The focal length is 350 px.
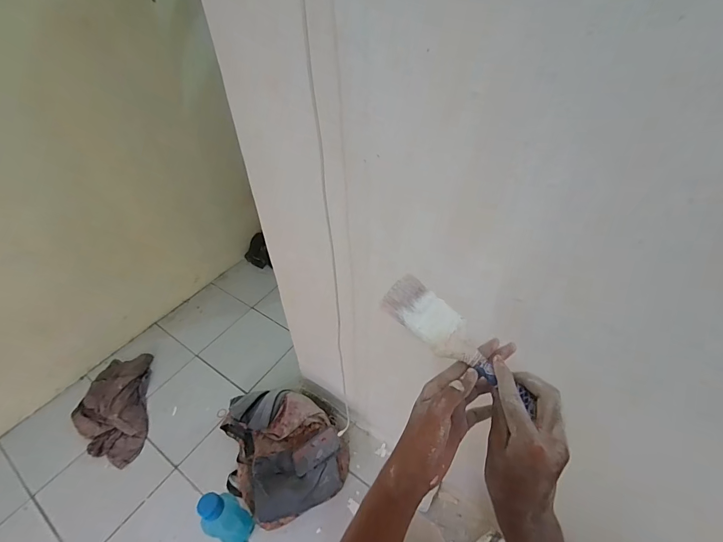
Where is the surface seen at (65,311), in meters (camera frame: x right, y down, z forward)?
(-1.029, 0.141, 1.214)

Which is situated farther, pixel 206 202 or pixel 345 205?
pixel 206 202

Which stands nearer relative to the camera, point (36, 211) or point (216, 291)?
point (36, 211)

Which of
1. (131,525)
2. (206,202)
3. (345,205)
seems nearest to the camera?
(345,205)

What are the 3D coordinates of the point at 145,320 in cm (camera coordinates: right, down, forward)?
(-95.1, 21.9, 153.8)

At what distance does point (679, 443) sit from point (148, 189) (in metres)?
1.871

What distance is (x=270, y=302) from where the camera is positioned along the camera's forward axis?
64.09 inches

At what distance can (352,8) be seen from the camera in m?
0.395

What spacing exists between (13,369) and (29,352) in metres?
0.078

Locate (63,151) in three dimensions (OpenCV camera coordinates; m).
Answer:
(-0.872, -0.351, 1.024)

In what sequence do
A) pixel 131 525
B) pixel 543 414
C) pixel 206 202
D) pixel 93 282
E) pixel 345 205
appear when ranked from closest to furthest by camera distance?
1. pixel 543 414
2. pixel 345 205
3. pixel 131 525
4. pixel 93 282
5. pixel 206 202

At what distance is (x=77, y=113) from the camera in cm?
103.3

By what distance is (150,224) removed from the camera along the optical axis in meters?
1.439

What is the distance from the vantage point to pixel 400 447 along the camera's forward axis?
0.344 meters

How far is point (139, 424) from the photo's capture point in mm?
1261

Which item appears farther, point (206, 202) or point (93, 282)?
point (206, 202)

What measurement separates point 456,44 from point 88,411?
1.602 metres

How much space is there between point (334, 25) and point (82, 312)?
1383 millimetres

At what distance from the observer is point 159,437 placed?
124.4 centimetres

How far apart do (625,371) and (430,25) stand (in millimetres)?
1071

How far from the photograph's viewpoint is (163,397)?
53.14 inches

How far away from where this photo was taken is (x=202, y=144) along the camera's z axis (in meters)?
1.546

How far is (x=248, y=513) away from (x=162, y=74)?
1.490m
